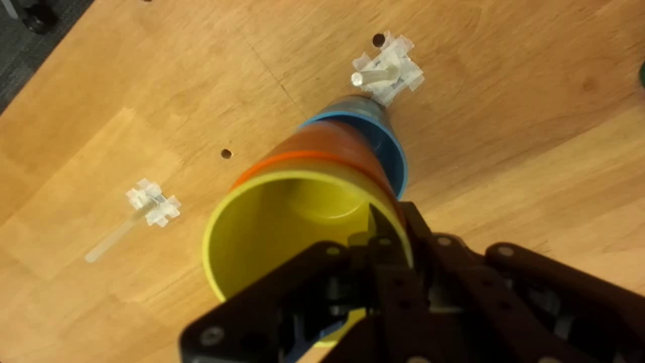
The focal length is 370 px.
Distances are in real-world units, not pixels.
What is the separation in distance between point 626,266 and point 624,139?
12.3 centimetres

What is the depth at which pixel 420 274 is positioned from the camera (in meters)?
0.13

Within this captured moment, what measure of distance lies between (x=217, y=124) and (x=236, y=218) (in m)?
0.17

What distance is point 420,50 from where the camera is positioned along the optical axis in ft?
0.88

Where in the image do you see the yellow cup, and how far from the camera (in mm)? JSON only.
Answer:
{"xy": [252, 237], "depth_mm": 188}

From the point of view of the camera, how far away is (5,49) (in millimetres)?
1135

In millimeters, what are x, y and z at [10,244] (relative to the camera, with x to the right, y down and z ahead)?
(-356, 69, 420)

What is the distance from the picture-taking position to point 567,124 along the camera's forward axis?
27.7cm

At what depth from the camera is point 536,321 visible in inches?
3.20

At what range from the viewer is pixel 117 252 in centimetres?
40.3

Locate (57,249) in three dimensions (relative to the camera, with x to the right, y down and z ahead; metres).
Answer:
(-0.298, 0.073, 0.413)

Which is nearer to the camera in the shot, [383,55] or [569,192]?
[383,55]

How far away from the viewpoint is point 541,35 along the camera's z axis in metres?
0.25

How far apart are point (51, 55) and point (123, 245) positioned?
19.5 cm

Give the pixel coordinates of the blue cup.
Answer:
[382, 142]

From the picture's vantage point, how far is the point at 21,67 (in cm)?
115.3

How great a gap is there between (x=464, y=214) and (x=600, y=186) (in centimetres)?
10.5

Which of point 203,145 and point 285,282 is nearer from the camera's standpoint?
point 285,282

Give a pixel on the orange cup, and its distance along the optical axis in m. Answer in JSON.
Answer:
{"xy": [330, 136], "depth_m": 0.181}

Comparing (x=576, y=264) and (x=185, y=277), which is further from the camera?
(x=185, y=277)
